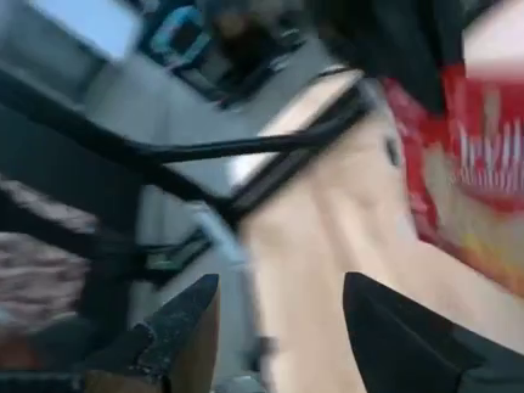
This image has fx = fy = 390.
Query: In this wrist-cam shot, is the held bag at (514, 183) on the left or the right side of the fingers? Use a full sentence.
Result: The held bag at (514, 183) is positioned to the gripper's right.
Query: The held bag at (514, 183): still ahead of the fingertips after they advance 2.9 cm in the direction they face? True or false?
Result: True.
